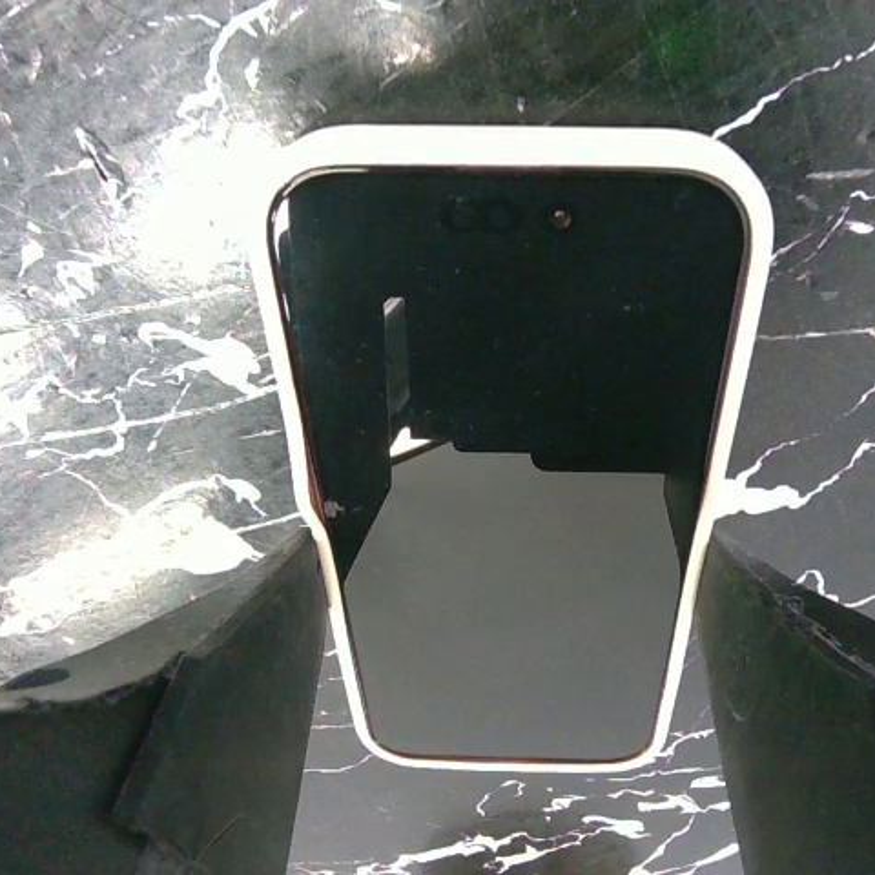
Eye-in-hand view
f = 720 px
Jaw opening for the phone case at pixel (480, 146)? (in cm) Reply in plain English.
7.8 cm wide.

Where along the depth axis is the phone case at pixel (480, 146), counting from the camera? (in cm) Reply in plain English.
9.7 cm.

